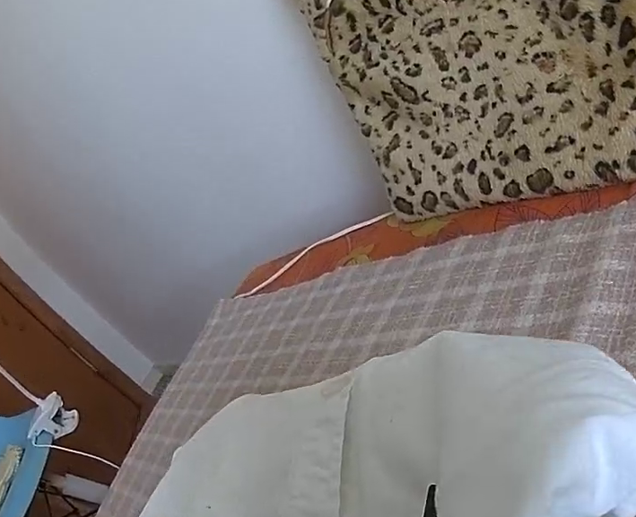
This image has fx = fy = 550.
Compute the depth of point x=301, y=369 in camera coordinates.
52.2 cm
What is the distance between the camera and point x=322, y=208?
75.0 cm
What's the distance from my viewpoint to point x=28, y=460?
89.1 cm
